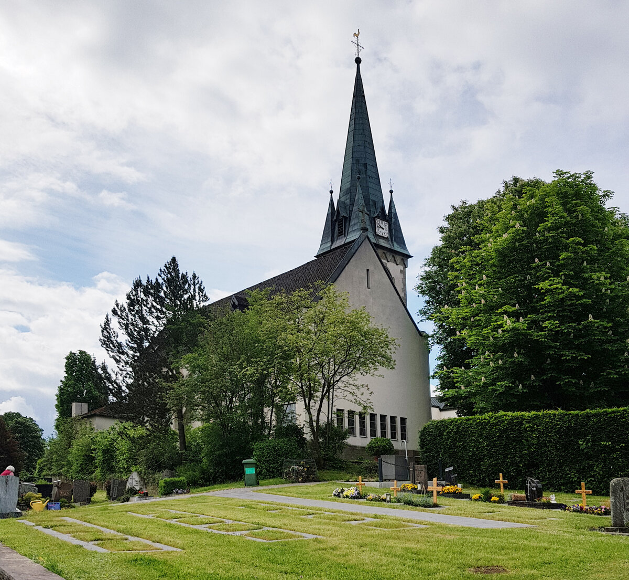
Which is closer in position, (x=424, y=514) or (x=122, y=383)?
(x=424, y=514)

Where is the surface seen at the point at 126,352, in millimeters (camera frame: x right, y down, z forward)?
(-11638, 3896, 39781)

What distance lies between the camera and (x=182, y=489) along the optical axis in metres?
27.1

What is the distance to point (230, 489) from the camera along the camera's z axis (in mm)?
25438

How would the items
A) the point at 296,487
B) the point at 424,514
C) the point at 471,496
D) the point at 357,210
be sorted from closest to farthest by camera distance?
the point at 424,514 < the point at 471,496 < the point at 296,487 < the point at 357,210

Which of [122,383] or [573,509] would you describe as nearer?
[573,509]

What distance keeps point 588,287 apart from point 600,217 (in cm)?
446

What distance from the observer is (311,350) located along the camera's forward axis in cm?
2997

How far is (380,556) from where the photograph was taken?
8844 millimetres

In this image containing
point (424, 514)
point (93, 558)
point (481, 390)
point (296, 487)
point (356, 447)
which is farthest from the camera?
point (356, 447)

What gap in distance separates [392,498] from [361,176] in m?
48.1

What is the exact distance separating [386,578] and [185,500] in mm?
15238

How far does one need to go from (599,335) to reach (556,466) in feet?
22.1

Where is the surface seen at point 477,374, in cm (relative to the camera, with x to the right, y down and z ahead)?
(751, 390, 2966)

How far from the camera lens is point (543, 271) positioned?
27.7 metres

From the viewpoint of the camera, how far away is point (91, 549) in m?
8.95

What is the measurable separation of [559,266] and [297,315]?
1280 cm

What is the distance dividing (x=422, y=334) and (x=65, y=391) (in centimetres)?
4115

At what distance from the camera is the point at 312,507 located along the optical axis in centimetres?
1653

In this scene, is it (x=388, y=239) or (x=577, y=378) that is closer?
(x=577, y=378)

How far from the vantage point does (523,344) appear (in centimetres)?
2778

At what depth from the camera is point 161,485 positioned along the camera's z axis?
2702cm

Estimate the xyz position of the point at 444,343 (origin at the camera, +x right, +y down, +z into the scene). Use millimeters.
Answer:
(8169, 3320, 40281)
